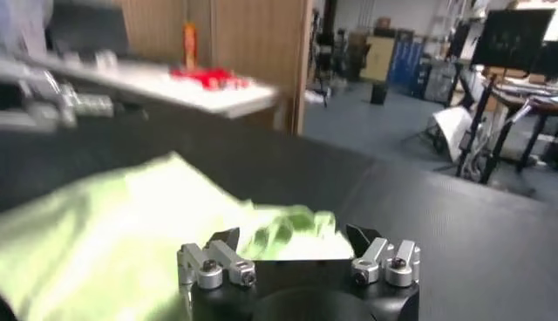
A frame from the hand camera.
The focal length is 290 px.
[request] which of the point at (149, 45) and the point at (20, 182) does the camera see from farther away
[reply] the point at (149, 45)
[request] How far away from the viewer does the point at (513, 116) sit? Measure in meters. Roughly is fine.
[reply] 1.7 m
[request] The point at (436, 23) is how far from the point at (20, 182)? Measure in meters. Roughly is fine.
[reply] 8.0 m
